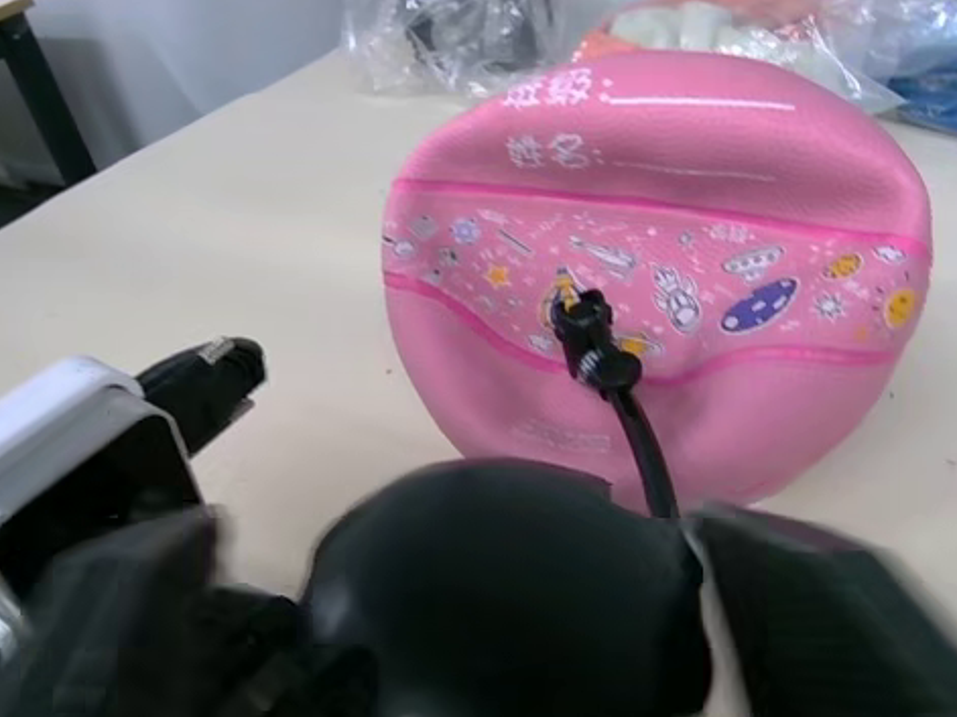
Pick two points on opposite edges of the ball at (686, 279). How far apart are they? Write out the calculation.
Physical size ≈ 16.5 cm
Opposite edges: (382, 269), (928, 288)
Apparent size = √((928 - 382)² + (288 - 269)²) = 546 px
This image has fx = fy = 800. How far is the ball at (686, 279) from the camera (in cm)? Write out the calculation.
Distance from the camera = focal length × physical size / apparent size = 800 × 16.5 / 546 = 24.2 cm
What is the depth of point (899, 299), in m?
0.216
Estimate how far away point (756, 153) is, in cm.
23.8
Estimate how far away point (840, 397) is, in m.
0.226
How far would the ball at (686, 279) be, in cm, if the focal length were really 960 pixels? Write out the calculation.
Distance from the camera = focal length × physical size / apparent size = 960 × 16.5 / 546 = 29.0 cm
